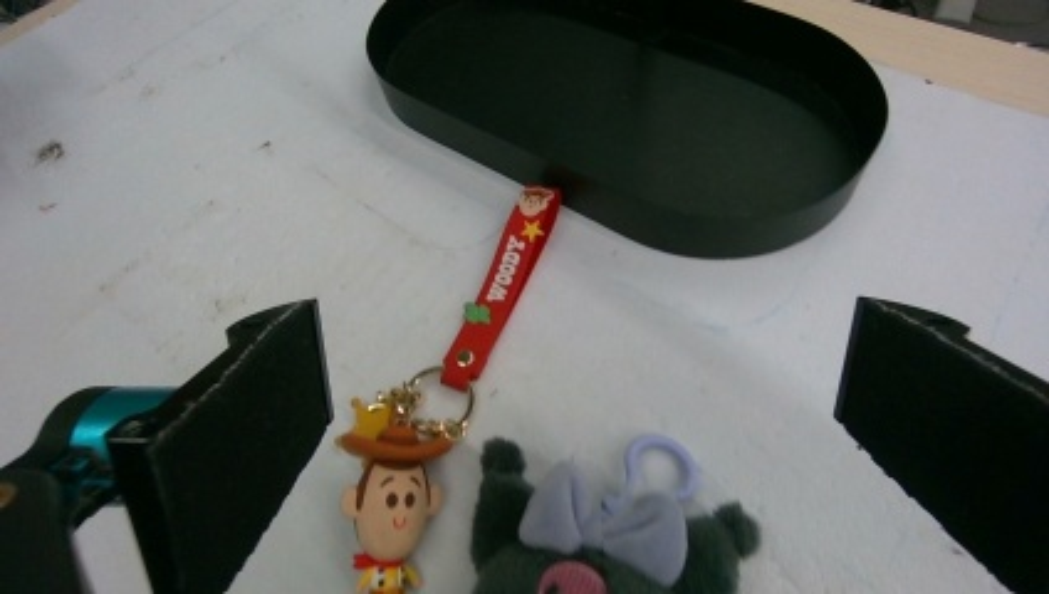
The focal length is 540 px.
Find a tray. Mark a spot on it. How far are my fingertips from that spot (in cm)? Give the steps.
Where the fingertips would meet: pixel (566, 327), depth ≈ 11.2 cm
Tray: pixel (644, 117), depth ≈ 29.9 cm
Ahead = object depth − fingertip depth = 29.9 − 11.2 = 18.7 cm
Right of the fingertips ≈ 5.8 cm
Down from the fingertips ≈ -10.6 cm
Straight-line distance = √(ahead² + right² + down²) = √(18.7² + 5.8² + (-10.6)²) = 22.3 cm
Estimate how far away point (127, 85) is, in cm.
38.5
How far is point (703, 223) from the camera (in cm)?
23.0
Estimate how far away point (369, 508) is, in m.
0.186
